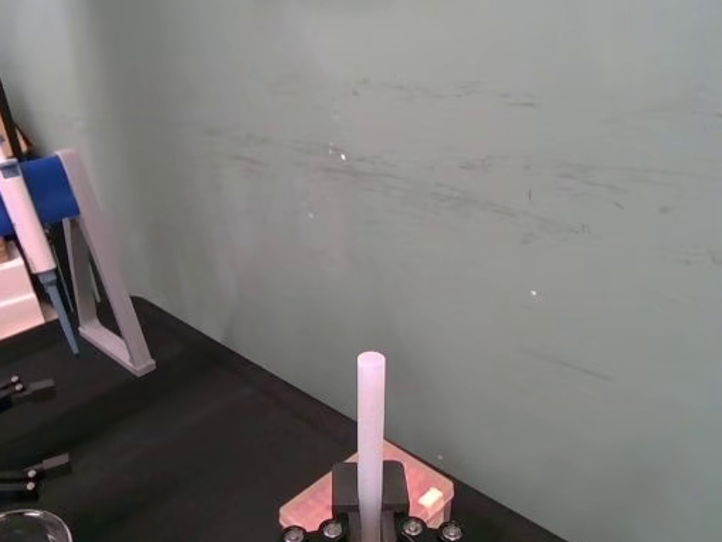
more distant of the spot at [156, 178] / the spot at [309, 407]	the spot at [156, 178]
the spot at [309, 407] / the spot at [156, 178] distance	87.2 centimetres
the spot at [616, 416] distance from the spot at [614, 331]	11.7 centimetres
estimated depth of the spot at [58, 520]	33.3 centimetres
foreground pick, the spot at [206, 153] vs the spot at [585, 304]	the spot at [585, 304]
the spot at [616, 416] z distance from camera	70.0 centimetres
the spot at [58, 520] to the spot at [206, 153] dist	87.8 centimetres
